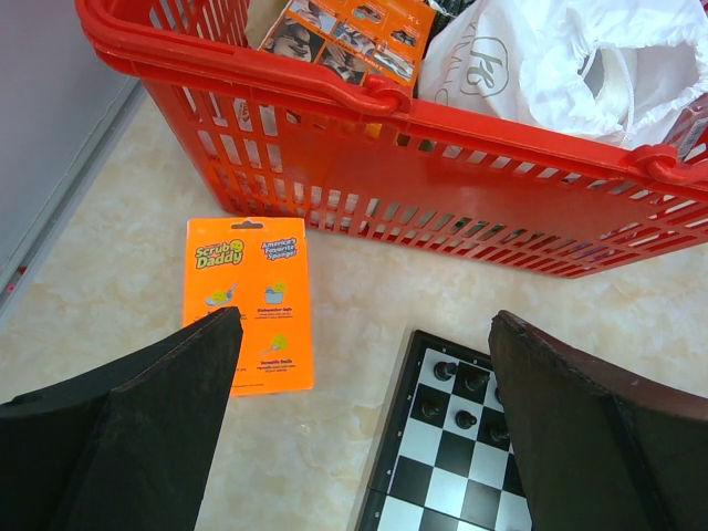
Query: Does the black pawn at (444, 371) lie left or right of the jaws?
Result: Right
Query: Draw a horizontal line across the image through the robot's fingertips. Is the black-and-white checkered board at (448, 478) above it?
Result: No
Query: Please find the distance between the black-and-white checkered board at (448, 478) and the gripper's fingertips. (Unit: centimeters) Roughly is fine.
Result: 28 centimeters
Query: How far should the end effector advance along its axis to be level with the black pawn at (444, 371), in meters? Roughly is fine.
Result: 0.10 meters
